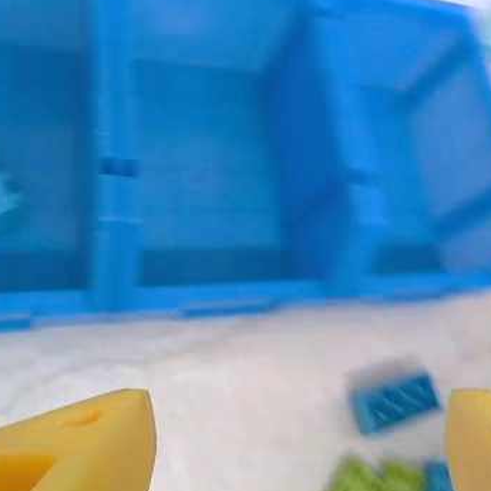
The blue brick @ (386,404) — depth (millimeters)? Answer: Around 408 mm
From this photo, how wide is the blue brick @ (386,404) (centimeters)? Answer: Around 3.0 cm
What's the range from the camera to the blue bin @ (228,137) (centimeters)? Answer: Around 46.9 cm
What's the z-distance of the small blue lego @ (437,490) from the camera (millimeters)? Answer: Around 399 mm
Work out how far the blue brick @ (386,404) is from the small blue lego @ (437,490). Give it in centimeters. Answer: Around 7.0 cm
